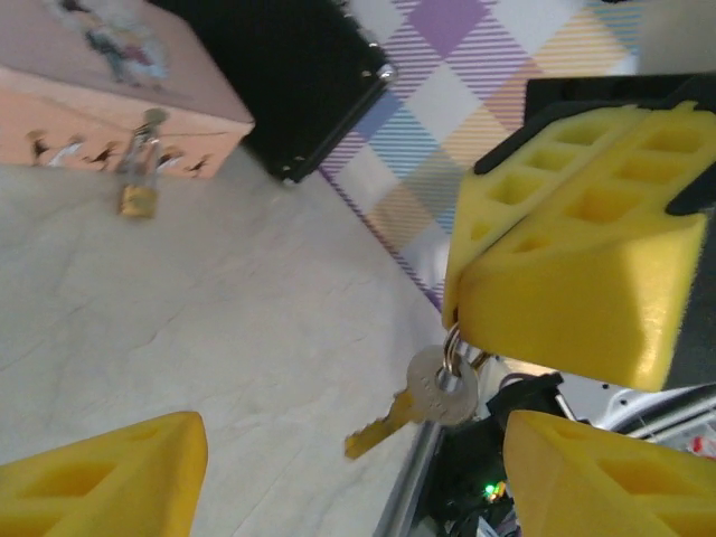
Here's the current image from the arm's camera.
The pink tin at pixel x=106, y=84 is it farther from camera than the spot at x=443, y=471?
Nope
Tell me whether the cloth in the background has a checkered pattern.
Yes, it does.
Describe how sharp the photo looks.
Slightly blurry and soft.
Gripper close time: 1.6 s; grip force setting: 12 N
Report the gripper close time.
The gripper close time is 1.6 s.
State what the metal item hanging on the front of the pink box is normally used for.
Locking things shut.
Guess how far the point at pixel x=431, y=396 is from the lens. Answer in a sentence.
The z-distance from the camera to the point at pixel x=431, y=396 is 8.8 centimetres.
